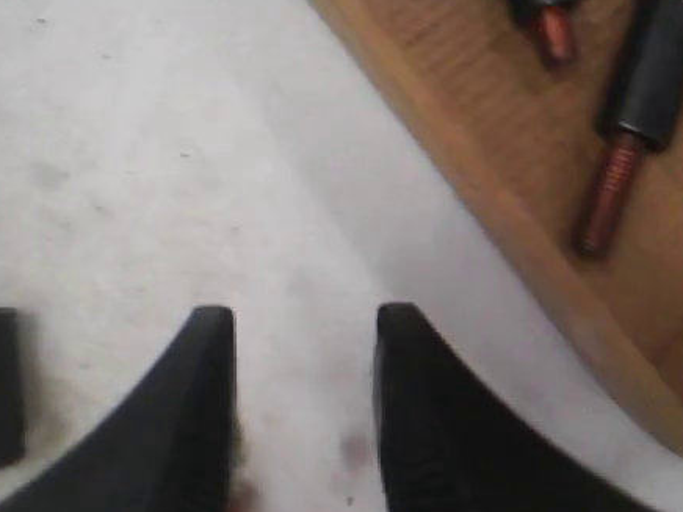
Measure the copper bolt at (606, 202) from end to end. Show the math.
Physical size: about 3.1 cm
Edges: (586, 257), (632, 134)
Apparent size = sqrt((632 - 586)^2 + (257 - 134)^2) = 131 px
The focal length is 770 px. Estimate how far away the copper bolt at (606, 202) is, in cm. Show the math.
Depth = focal length * physical size / apparent size = 770 * 3.1 / 131 = 18.2 cm
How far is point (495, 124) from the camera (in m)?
0.195
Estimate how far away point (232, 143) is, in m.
0.193
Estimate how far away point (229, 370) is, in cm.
10.5
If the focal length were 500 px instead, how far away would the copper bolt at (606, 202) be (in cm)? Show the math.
Depth = focal length * physical size / apparent size = 500 * 3.1 / 131 = 11.8 cm
